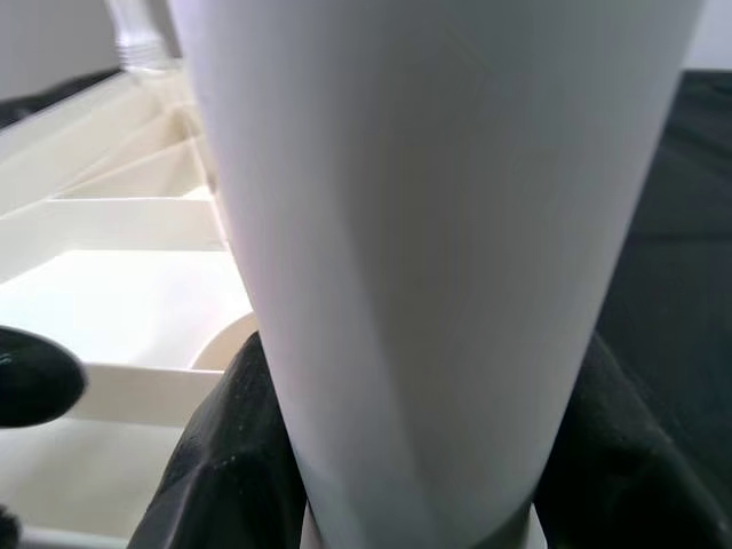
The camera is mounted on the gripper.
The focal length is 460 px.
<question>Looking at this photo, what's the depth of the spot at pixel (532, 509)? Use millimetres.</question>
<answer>Somewhere near 64 mm.</answer>
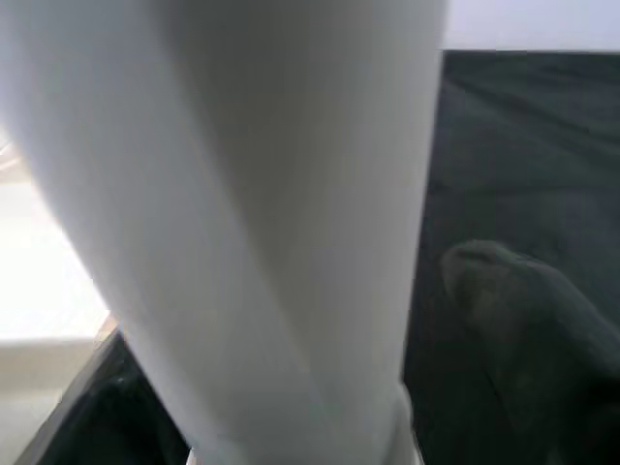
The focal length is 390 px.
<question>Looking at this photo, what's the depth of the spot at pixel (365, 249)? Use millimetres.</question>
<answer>Somewhere near 61 mm.</answer>
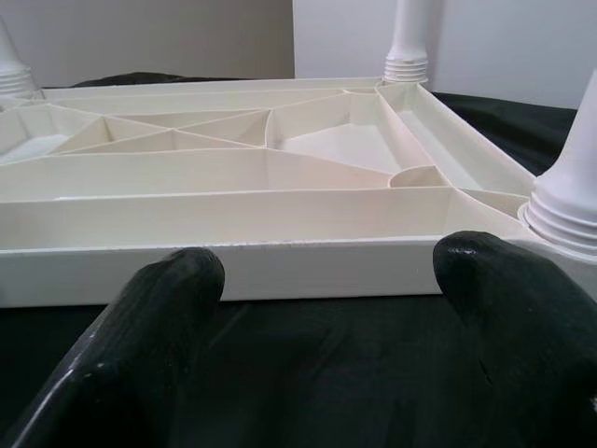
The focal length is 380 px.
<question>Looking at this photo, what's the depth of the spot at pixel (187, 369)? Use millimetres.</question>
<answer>Somewhere near 74 mm.</answer>
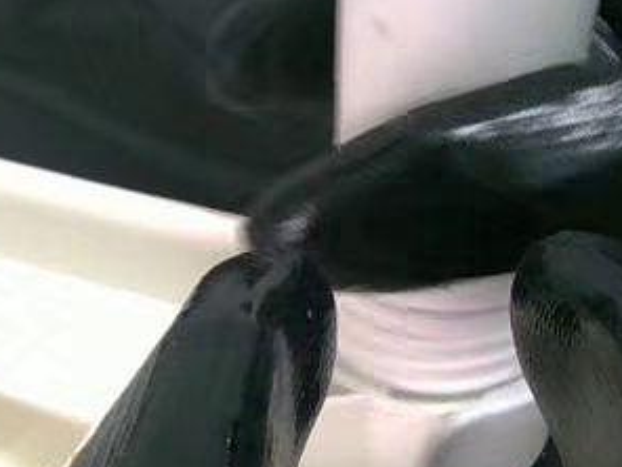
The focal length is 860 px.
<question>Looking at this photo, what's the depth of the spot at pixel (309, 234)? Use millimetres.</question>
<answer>Somewhere near 111 mm.</answer>
